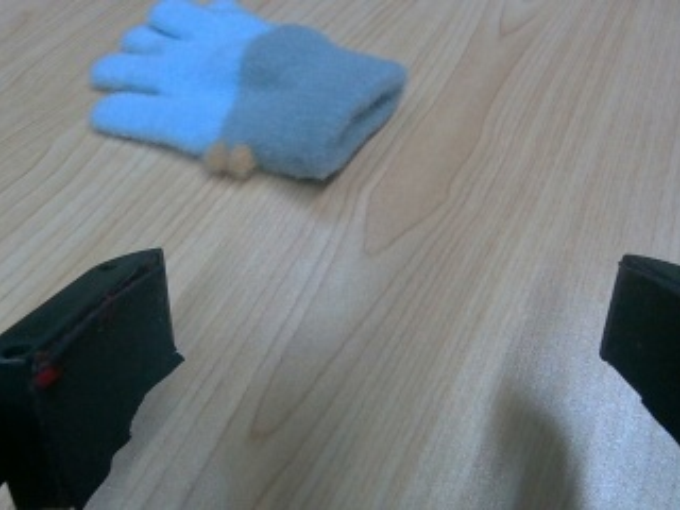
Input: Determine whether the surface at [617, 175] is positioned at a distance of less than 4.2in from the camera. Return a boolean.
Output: false
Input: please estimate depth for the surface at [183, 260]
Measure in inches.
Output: ~5.6in
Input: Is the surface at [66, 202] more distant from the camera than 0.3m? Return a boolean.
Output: false
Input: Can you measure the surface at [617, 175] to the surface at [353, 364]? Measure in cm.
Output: ~10.8cm
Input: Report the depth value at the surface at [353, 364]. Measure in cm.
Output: ~11.9cm
